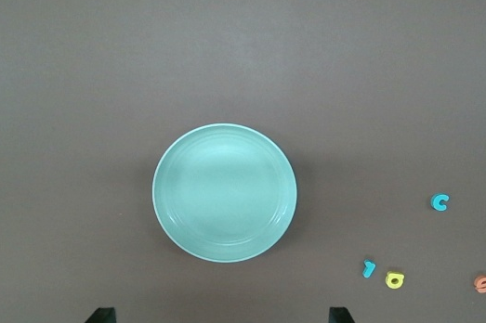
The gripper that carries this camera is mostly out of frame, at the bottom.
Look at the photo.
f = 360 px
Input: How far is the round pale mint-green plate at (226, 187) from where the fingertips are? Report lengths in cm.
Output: 35.3cm
